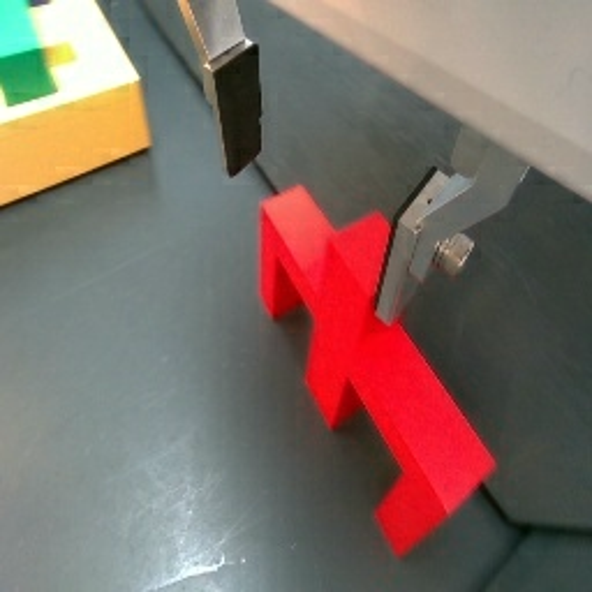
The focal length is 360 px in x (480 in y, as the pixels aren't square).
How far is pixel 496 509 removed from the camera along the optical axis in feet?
0.688

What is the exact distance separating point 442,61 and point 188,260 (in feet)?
0.800

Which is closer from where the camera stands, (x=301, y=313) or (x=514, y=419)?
(x=514, y=419)

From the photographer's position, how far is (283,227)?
21.2cm

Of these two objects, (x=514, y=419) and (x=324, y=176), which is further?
(x=324, y=176)

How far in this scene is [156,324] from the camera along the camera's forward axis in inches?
9.96

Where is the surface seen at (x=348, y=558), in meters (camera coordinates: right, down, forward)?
(0.031, 0.106, 0.192)

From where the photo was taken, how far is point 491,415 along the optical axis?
0.208 m

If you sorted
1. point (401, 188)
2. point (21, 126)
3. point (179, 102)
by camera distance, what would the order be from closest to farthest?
point (401, 188)
point (21, 126)
point (179, 102)

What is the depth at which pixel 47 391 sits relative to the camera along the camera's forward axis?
224mm

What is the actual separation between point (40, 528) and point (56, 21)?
0.340 metres

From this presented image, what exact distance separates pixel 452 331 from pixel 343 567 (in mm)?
122

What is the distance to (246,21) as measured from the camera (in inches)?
14.07

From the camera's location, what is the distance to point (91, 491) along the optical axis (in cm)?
19.9

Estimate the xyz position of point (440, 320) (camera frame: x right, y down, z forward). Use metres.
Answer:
(0.096, 0.012, 0.229)

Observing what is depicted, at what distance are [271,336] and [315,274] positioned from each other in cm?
7.1

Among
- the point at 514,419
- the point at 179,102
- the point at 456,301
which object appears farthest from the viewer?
the point at 179,102

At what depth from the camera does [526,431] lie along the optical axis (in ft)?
0.649

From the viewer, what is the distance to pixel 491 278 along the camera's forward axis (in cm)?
21.4

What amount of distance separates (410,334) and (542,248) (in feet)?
0.271

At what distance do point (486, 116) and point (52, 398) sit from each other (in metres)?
0.253

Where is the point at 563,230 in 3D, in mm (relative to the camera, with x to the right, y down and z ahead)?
(150, -27, 196)

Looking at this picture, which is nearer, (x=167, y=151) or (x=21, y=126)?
(x=21, y=126)
